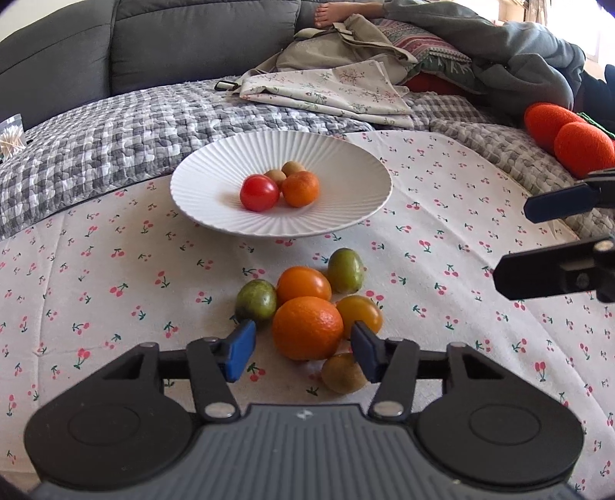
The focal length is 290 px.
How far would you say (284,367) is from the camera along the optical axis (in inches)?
6.54

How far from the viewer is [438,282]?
220 millimetres

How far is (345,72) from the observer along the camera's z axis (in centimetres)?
52.1

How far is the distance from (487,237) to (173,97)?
0.590m

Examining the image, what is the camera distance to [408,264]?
0.235 m

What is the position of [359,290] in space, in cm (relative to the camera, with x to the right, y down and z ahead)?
(4.3, 2.5, 21.5)

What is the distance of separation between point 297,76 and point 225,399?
0.625m

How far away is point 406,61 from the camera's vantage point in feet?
1.630

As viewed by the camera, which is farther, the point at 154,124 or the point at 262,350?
the point at 154,124

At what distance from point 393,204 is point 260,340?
21.3 centimetres

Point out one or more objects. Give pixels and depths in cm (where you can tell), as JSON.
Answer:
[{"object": "plate", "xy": [346, 215]}, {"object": "red tomato", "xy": [260, 192], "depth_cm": 25.6}, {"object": "tablecloth", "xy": [442, 215], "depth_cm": 29.4}, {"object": "orange", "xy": [308, 327], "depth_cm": 15.2}]

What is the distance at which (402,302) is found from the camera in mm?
206

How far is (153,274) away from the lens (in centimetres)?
21.4

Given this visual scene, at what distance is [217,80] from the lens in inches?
25.36

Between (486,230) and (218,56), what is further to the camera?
(218,56)

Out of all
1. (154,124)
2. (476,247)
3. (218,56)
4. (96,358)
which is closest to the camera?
(96,358)

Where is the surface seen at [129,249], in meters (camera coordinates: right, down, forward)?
(-0.163, -0.008, 0.234)

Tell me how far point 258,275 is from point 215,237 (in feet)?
0.200
